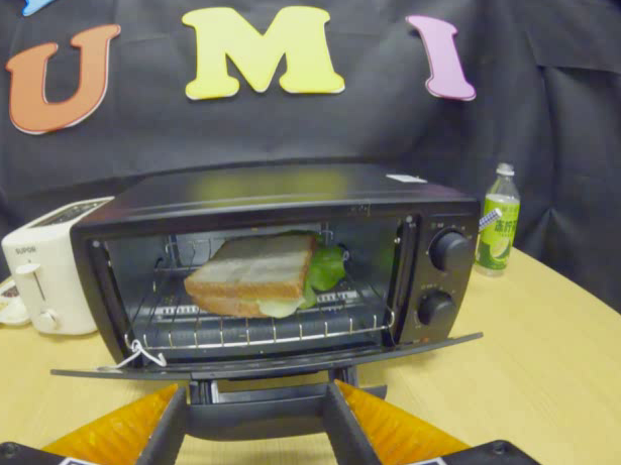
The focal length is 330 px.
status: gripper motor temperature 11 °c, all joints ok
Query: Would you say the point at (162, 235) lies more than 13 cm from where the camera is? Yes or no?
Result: Yes
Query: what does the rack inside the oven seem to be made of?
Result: it looks like metal wire.
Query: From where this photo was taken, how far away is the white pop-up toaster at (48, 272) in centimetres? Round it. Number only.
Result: 28
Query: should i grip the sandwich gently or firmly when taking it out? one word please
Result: gently
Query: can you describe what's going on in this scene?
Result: a black toaster oven sits open on a light wooden table with a sandwich on its rack, and the gripper is right in front of it. there's a white toaster to the left and a green-labelled bottle to the right. behind them hangs a dark cloth with colourful letters on it.
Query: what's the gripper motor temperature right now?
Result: it's 11 °c
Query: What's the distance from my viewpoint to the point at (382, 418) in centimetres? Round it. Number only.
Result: 10
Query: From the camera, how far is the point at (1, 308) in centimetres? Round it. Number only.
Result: 32
